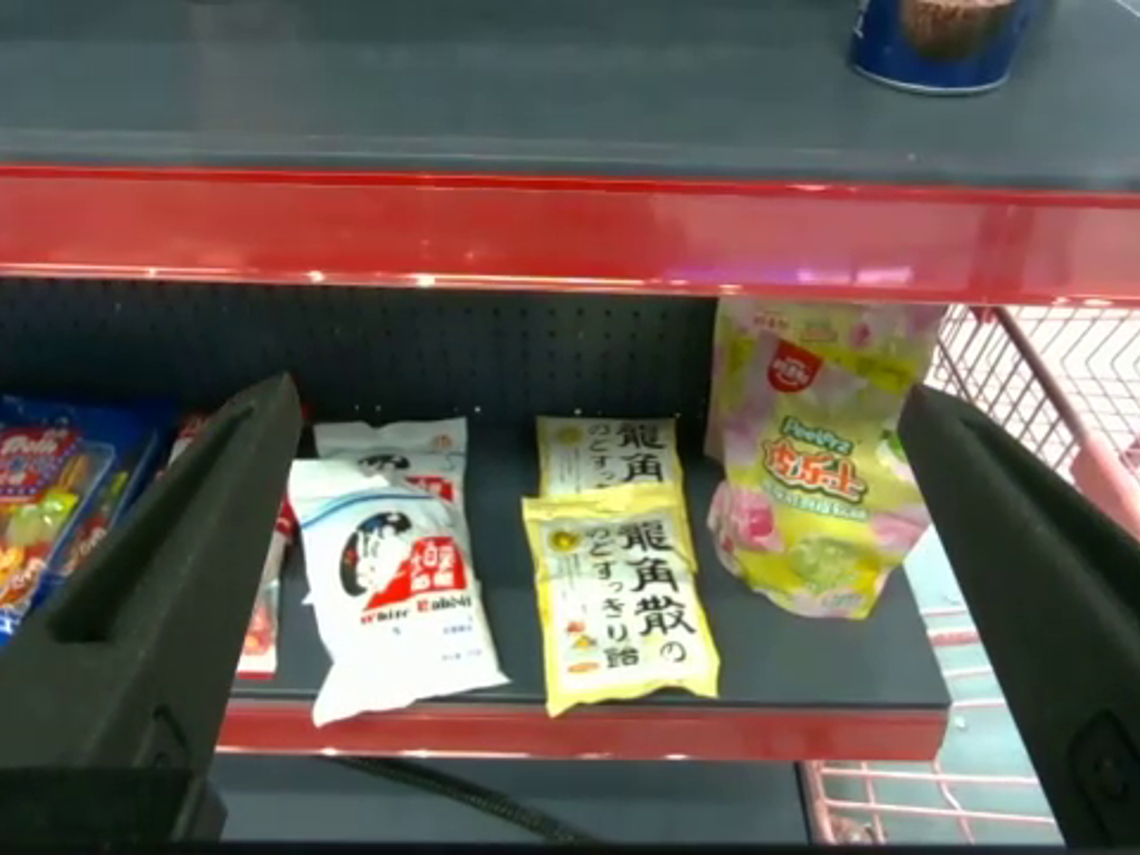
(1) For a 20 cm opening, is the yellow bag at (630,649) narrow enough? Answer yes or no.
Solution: yes
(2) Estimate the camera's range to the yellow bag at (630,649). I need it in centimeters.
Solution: ~49.6 cm
